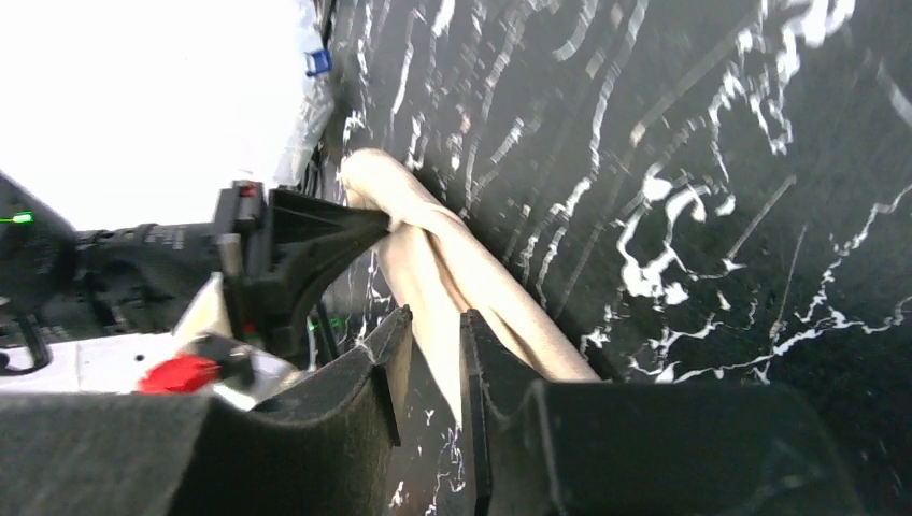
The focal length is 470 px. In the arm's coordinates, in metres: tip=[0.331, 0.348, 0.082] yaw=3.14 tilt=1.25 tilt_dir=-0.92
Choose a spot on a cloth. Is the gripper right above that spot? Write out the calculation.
Cloth: at (444, 274)
Where the gripper would land: (580, 305)
Gap right in the picture ≈ -0.077 m
Gap up in the picture ≈ 0.010 m
Picture right, in the arm's axes = (cos(yaw), sin(yaw)) = (cos(3.14), sin(3.14)) = (-1.000, 0.002)
Picture up, in the arm's axes = (-sin(yaw), cos(yaw)) = (-0.002, -1.000)
Move = gap right × picture right + gap up × picture up = -0.077 × (-1.000, 0.002) + 0.010 × (-0.002, -1.000) = (0.077, -0.010) m
New position = tip + move = (0.331, 0.348) + (0.077, -0.010) = (0.408, 0.338) m
Distance to move = √(0.077² + (-0.010)²) = 0.078 m
Lined up (within 0.02 m)? 0.078 ≥ 0.02, so no
